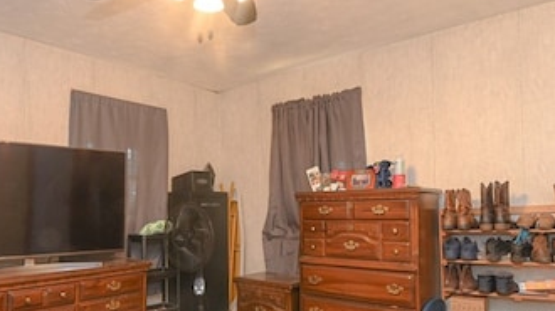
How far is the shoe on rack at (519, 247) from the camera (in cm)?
272.5
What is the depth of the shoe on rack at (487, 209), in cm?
283.1
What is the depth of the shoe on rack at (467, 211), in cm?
292.6
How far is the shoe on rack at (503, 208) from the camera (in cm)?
279.9
